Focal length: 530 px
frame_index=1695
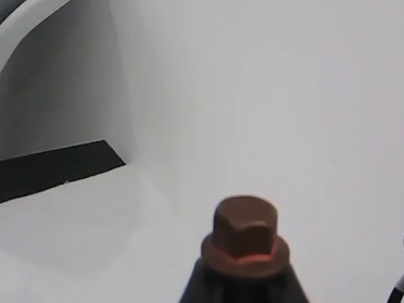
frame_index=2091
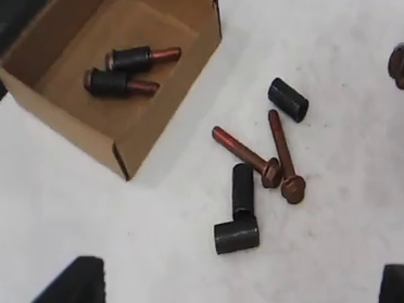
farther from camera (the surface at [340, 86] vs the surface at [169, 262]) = the surface at [340, 86]
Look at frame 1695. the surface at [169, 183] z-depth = 611 millimetres
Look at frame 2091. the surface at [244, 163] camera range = 390 millimetres
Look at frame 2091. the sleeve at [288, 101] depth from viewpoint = 402 millimetres
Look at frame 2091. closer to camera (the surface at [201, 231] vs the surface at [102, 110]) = the surface at [201, 231]
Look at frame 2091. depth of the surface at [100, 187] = 415 millimetres
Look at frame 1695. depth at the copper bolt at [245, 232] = 96 millimetres
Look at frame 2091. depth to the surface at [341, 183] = 373 millimetres
